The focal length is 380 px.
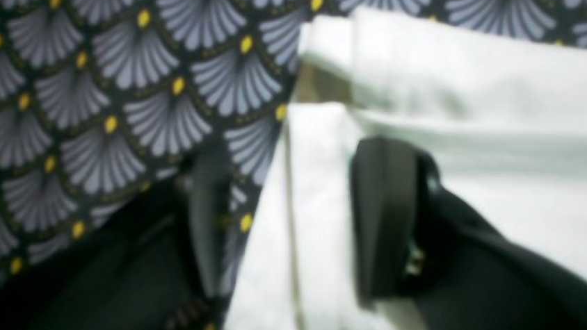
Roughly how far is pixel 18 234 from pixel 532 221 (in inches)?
6.75

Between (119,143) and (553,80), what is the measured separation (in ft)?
0.447

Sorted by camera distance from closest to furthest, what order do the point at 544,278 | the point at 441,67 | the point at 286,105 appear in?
1. the point at 544,278
2. the point at 441,67
3. the point at 286,105

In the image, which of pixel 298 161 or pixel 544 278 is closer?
pixel 544 278

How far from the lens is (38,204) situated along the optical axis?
0.139 meters

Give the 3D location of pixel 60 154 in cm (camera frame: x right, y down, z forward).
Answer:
(-8.6, -0.4, 14.0)

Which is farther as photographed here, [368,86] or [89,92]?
[89,92]

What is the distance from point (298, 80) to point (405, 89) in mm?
39

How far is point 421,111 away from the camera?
0.104m

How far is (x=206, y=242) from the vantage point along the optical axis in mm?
92

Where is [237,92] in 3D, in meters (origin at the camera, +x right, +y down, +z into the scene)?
(-0.019, -0.025, 0.132)

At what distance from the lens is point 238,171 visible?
12.9cm

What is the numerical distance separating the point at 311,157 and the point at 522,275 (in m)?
0.064

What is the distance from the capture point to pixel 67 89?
5.60 inches

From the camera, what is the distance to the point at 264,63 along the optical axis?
0.434 feet

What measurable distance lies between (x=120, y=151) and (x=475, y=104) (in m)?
0.116

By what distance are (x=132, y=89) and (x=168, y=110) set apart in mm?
16

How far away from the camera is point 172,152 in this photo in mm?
133

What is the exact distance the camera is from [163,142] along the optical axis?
0.441 ft

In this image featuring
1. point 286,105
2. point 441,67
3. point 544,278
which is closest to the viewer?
point 544,278

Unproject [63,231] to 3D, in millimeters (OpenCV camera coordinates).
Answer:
(-83, 24, 136)

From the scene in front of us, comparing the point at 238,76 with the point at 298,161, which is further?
the point at 238,76

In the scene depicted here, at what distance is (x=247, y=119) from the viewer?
0.131m
